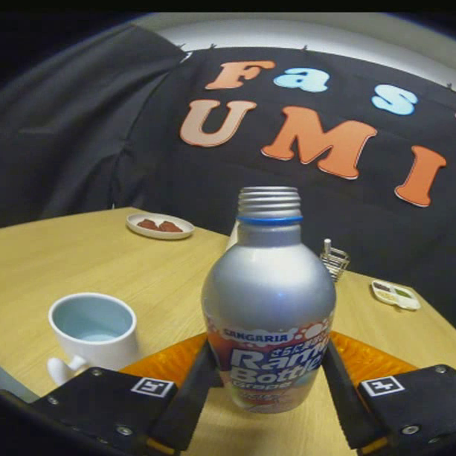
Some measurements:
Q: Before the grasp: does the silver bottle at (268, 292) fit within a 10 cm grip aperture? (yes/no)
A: yes
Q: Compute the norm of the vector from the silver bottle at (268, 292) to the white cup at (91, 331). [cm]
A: 19.7 cm
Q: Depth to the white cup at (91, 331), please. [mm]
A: 170 mm
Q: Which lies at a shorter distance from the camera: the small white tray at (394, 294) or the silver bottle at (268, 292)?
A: the silver bottle
